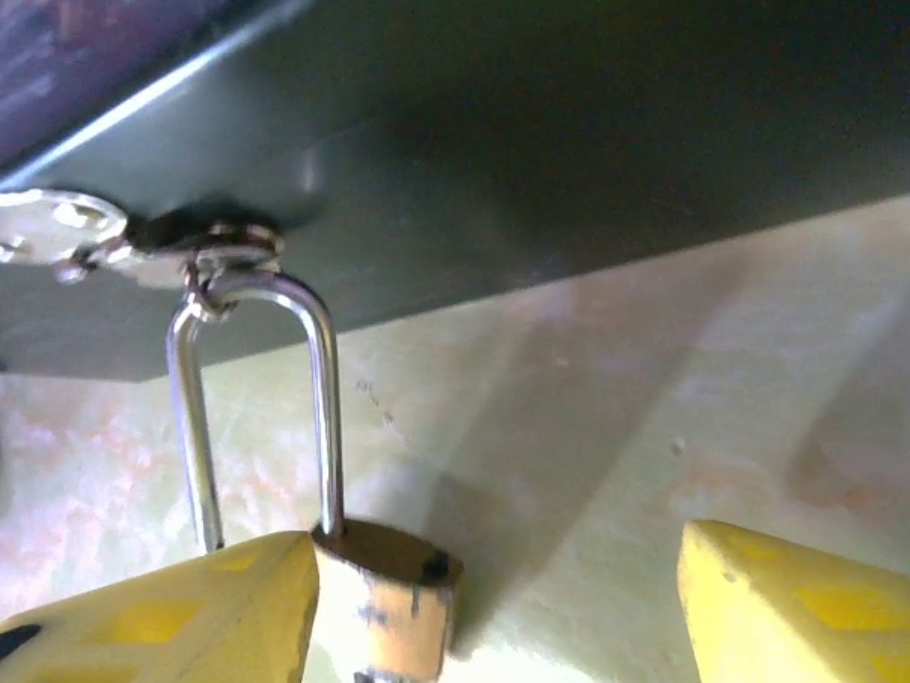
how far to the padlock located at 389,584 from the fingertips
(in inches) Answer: It measures 0.9 inches.
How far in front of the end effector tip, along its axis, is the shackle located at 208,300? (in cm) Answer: 0.6 centimetres in the pointing direction.
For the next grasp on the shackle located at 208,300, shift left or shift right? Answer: left
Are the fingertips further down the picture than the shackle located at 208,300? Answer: Yes.
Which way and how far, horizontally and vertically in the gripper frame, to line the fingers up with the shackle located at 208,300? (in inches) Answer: You'd move 1.6 inches to the left and 1.6 inches up.
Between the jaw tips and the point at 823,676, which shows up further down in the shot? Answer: In the shot, the point at 823,676 appears further down.
